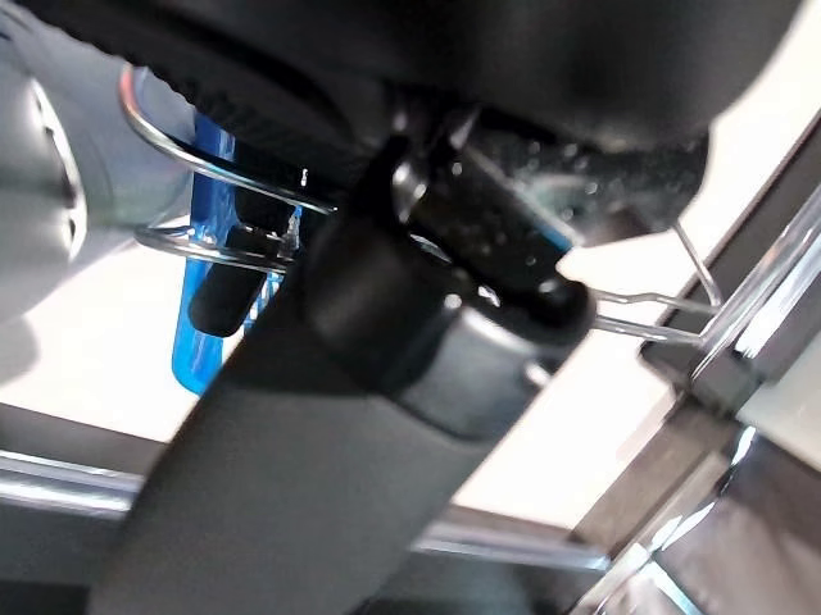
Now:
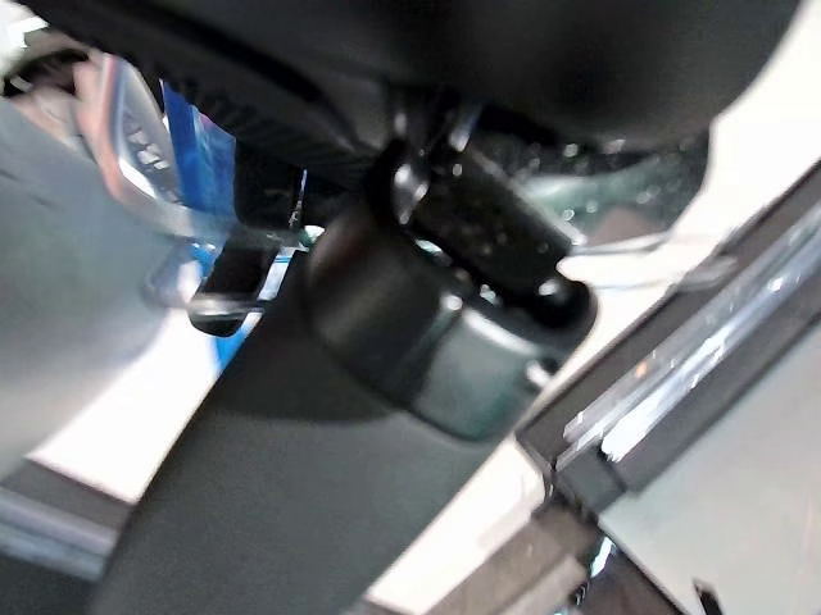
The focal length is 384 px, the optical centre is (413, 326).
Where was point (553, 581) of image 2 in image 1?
[698, 477]
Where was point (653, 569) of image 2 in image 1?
[804, 448]
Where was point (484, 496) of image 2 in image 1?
[616, 415]
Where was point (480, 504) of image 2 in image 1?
[613, 422]
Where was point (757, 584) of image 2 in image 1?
out of view
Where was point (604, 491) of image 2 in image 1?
[742, 386]
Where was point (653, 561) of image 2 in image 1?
[803, 441]
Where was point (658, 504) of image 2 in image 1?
[800, 387]
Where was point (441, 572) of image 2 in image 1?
[587, 485]
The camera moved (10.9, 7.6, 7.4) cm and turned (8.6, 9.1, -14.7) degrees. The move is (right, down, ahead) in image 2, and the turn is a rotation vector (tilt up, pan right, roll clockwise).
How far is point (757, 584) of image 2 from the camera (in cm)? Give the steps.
In image 1: out of view, so can't triangulate
Estimated depth ~ 72.7 cm
